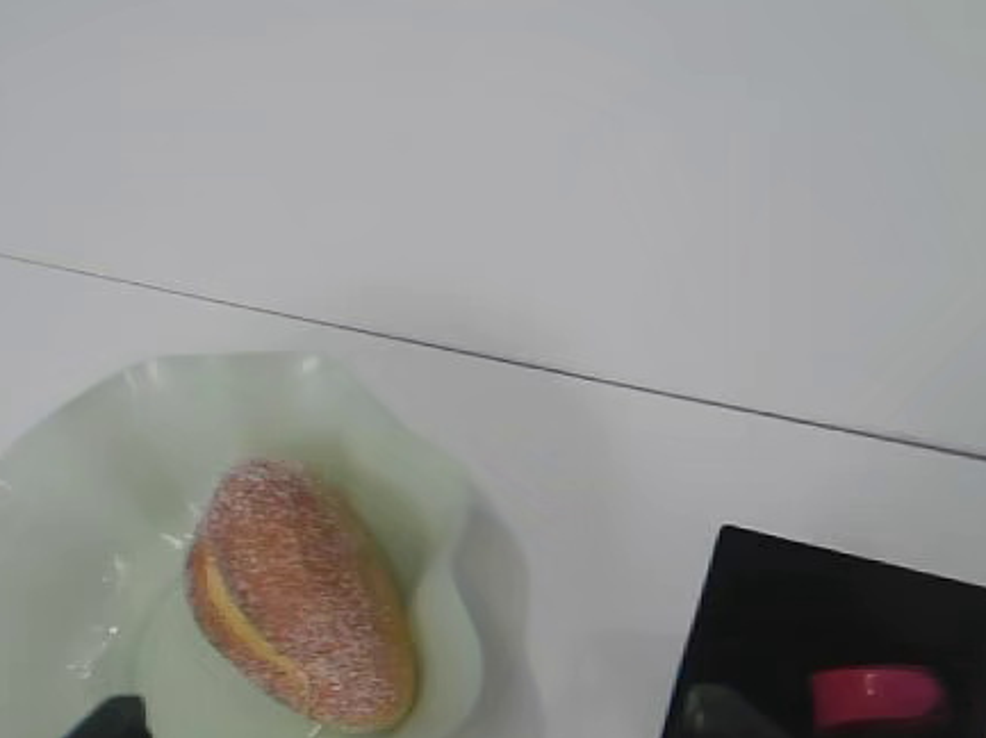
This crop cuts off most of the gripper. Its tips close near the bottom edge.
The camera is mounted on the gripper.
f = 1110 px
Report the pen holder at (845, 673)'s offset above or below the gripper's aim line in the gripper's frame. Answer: down by 3.2 inches
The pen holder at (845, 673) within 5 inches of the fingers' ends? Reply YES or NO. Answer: NO
